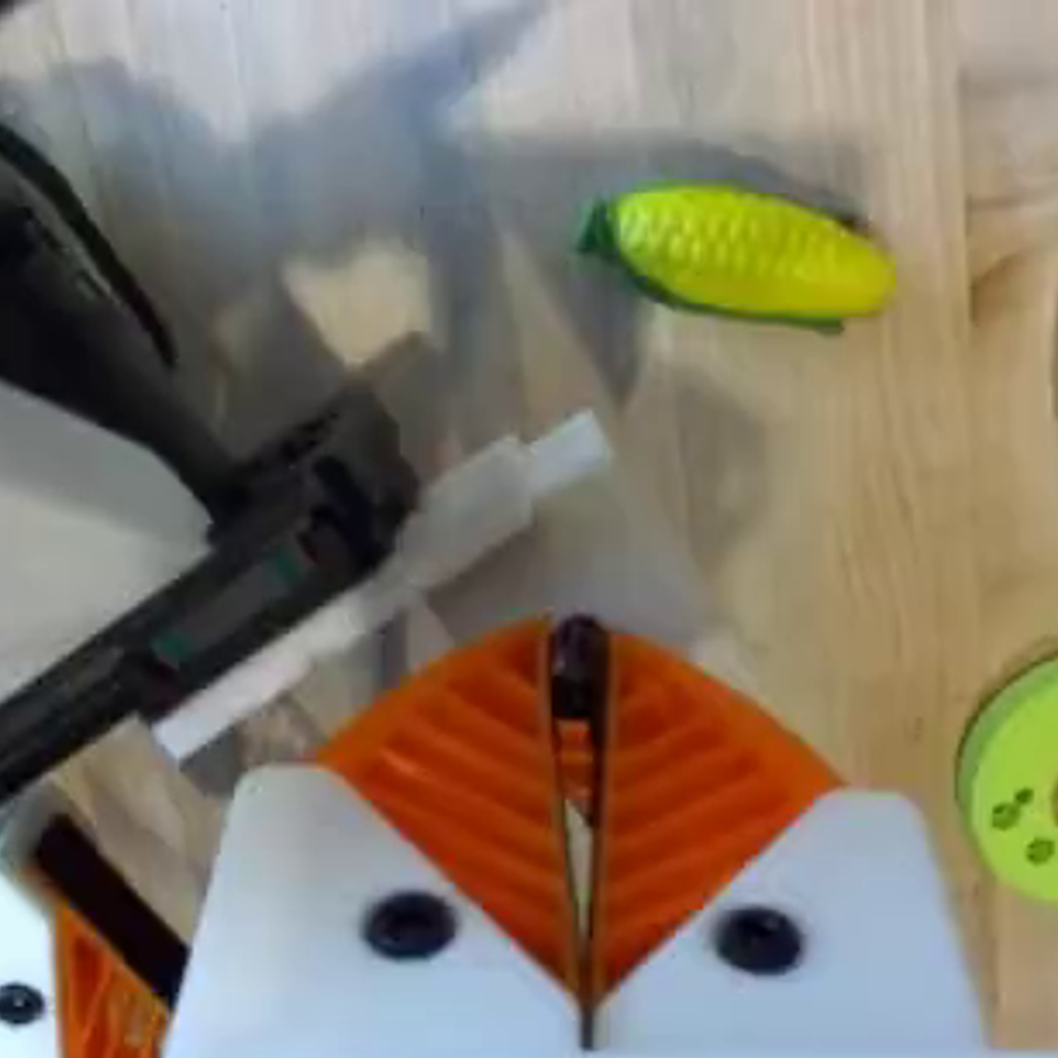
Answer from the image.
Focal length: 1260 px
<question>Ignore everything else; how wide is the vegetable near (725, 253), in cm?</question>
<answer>3.4</answer>
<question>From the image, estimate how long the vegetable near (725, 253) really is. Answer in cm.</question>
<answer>8.8</answer>
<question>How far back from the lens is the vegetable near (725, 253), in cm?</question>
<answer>34.3</answer>
